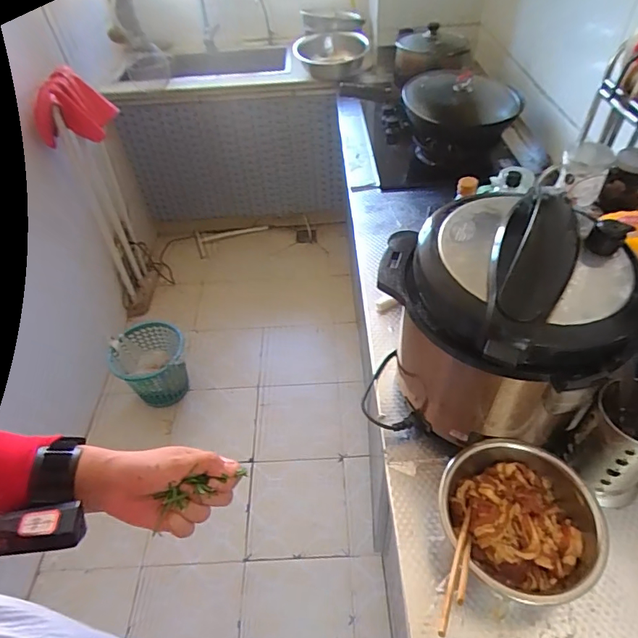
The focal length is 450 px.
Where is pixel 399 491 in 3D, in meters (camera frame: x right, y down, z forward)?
(0.121, 0.259, 0.675)

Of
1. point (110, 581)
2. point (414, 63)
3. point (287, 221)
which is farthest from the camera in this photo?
point (287, 221)

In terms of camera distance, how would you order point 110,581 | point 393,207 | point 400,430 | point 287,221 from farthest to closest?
point 287,221
point 110,581
point 393,207
point 400,430

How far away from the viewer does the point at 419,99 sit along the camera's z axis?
1321 millimetres

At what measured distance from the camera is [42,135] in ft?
4.934

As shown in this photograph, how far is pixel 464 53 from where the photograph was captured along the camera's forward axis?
149.8cm

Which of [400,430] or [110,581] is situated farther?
[110,581]

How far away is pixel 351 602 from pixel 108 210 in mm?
1666

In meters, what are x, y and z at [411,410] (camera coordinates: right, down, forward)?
(0.153, 0.152, 0.738)

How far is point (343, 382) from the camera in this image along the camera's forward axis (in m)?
1.791

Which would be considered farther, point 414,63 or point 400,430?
point 414,63

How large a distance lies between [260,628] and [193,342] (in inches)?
44.93

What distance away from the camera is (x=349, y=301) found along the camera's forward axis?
81.74 inches

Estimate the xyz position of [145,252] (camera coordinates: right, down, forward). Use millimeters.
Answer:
(-833, -321, 2174)

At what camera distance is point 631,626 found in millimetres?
550

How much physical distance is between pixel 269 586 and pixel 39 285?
1334 mm

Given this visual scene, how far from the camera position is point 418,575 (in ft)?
1.979

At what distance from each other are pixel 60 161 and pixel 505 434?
164.6cm

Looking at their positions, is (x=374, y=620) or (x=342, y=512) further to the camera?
(x=342, y=512)

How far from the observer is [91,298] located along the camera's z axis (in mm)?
1782

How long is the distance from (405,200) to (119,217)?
4.568ft

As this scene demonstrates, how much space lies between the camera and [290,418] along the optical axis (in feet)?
5.613

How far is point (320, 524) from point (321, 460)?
0.703 feet
